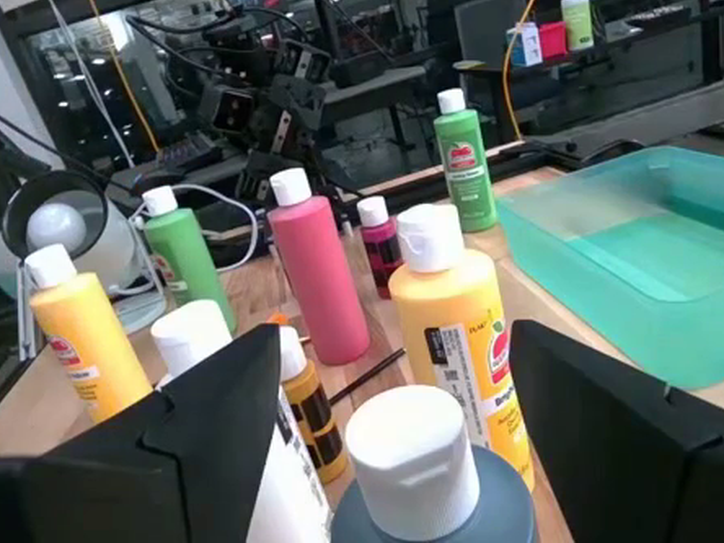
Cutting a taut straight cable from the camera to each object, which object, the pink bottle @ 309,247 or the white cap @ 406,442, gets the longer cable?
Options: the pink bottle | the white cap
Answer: the pink bottle
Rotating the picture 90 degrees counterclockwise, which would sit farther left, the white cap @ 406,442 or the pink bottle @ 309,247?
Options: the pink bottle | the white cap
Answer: the pink bottle
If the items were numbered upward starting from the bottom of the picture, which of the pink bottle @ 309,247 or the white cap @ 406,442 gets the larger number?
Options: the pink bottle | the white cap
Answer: the pink bottle
